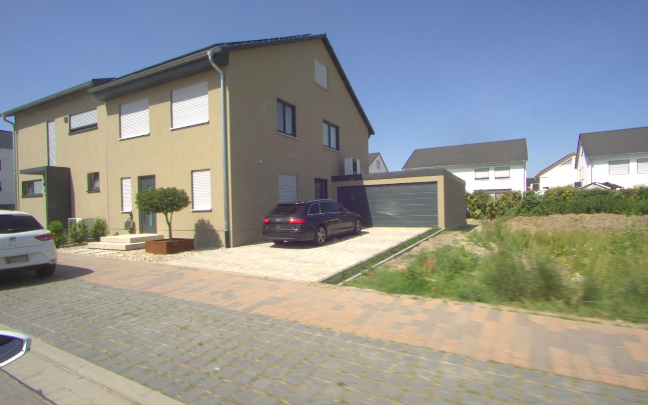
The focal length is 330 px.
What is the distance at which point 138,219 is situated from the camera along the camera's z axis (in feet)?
43.1

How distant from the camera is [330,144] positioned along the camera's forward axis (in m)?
17.3

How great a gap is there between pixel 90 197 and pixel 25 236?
30.6 feet

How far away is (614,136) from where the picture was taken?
36799 millimetres

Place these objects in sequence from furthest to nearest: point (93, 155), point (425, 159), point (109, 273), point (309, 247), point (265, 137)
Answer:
point (425, 159)
point (93, 155)
point (265, 137)
point (309, 247)
point (109, 273)

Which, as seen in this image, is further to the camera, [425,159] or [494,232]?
[425,159]

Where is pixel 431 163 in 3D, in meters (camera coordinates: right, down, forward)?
(13.94, -5.58, 42.98)

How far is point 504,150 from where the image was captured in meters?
41.2

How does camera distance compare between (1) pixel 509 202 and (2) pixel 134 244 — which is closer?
(2) pixel 134 244

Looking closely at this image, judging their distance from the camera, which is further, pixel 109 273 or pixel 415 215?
pixel 415 215

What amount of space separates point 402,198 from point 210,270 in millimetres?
10326

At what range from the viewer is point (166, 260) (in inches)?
347

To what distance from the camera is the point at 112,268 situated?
26.0ft

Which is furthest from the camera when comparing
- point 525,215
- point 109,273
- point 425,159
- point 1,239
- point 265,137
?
point 425,159

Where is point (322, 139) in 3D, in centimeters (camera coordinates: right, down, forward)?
(-12, -327, 1628)

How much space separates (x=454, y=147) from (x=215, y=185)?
1679 inches

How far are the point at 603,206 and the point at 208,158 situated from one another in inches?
1037

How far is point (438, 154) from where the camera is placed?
45.8m

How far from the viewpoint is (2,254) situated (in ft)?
20.5

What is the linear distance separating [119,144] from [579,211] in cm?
2899

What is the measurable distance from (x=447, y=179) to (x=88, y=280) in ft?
45.3

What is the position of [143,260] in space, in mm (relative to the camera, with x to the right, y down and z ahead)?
(-4908, 1338, 9007)

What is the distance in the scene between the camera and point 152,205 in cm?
965
